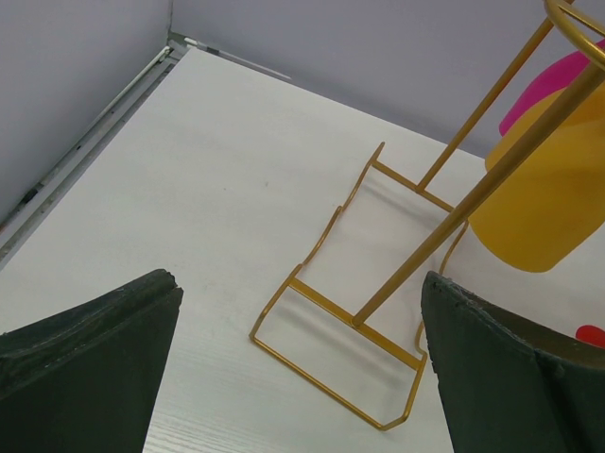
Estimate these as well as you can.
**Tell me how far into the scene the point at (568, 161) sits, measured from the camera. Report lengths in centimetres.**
Somewhere near 26.4 cm.

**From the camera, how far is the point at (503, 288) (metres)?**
That's 0.532 m.

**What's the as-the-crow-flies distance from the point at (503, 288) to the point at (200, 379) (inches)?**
Close to 15.6 in.

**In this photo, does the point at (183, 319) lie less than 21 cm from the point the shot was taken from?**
No

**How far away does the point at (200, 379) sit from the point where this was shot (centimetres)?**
That's 36.2 cm.

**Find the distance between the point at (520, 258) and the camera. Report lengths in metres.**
Close to 0.300 m.

